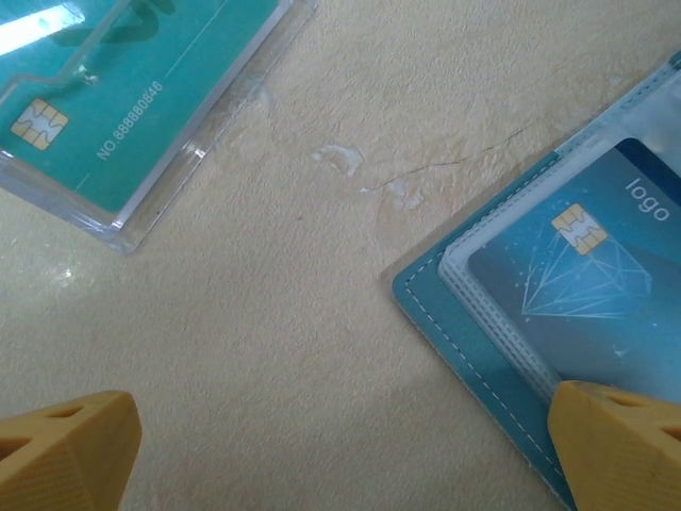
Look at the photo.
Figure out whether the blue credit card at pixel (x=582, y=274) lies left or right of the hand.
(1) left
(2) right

2

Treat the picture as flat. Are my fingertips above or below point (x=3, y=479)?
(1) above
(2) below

1

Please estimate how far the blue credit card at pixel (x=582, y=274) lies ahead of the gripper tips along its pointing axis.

0.018 m

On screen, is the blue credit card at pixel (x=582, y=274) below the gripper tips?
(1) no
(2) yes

1

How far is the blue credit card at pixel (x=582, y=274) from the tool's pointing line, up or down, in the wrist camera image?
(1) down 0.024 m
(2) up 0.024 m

2

